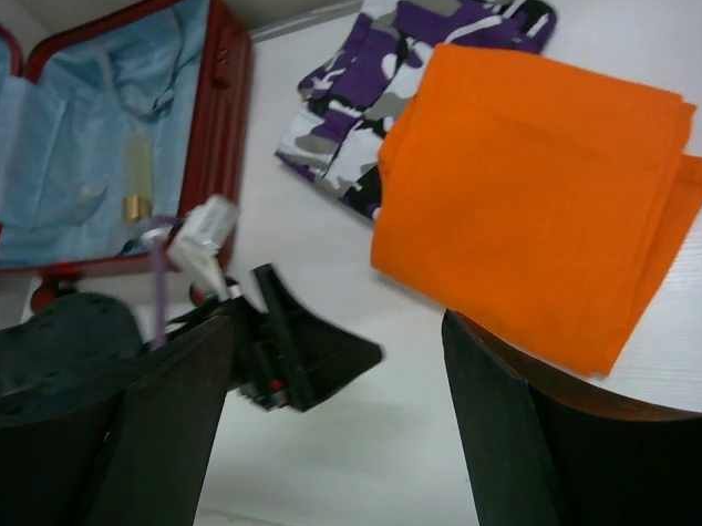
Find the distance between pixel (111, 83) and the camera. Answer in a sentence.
It's 0.764 meters away.
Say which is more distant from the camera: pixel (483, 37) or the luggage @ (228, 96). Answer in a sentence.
The luggage @ (228, 96) is more distant.
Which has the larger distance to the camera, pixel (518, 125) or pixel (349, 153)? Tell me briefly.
Pixel (349, 153), by depth.
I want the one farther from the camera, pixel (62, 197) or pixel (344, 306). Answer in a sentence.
That's pixel (62, 197).
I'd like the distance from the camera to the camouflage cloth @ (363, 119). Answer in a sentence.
It's about 0.547 meters away.
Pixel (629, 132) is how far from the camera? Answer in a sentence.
It's about 0.415 meters away.
